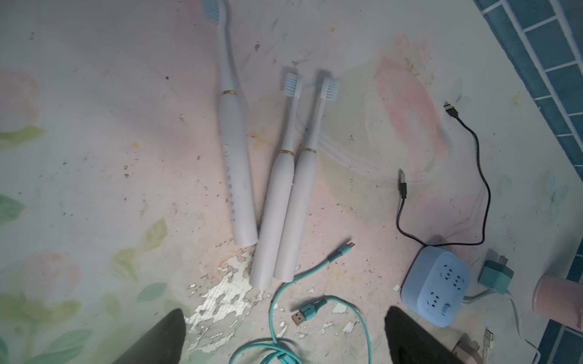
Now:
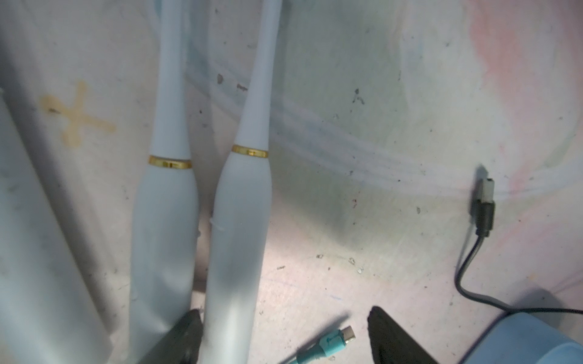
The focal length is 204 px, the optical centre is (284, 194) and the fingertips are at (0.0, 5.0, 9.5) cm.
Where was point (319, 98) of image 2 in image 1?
[338, 137]
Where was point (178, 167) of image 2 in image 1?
[289, 153]
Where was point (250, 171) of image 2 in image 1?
[309, 157]
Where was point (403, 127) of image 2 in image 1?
[368, 150]
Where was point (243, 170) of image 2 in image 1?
[307, 157]
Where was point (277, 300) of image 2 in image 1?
[320, 225]
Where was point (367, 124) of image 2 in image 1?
[355, 148]
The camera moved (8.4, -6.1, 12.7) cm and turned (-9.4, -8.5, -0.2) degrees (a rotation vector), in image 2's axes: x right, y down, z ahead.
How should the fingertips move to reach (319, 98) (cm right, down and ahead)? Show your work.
Match in image 1: (338, 137)
Lens distortion: small
With the camera's turn undone = (338, 137) rotated by (9.4, 8.5, 0.2) degrees = (377, 95)
Disparity in x = 377 - 319 = 58 px
Pixels from centre = 377 - 284 = 93 px
Depth = (focal length · move right - pixels from centre · move ahead) / disparity = (204 · 8.4 - 93 · 12.7) / 58 = (1713.6 - 1181.1) / 58 = 532.5 / 58 = 9.2 cm
Right of the camera ≈ 1.5 cm
Down from the camera ≈ -4.1 cm
From the fingertips = (right, down, depth) - fingertips = (1.5, -4.1, 9.2) - (0.0, 5.0, 9.5) = (1.5, -9.1, -0.3) cm
Between the fingers? no
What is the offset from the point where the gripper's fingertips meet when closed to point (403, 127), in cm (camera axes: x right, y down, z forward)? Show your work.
Match in image 1: (368, 150)
Lens distortion: small, but non-square pixels can throw off triangulation
Depth ≈ 10.4 cm
Right of the camera ≈ 6.0 cm
Down from the camera ≈ -3.2 cm
From the fingertips = (right, down, depth) - fingertips = (6.0, -3.2, 10.4) - (0.0, 5.0, 9.5) = (6.0, -8.2, 0.9) cm
Between the fingers? no
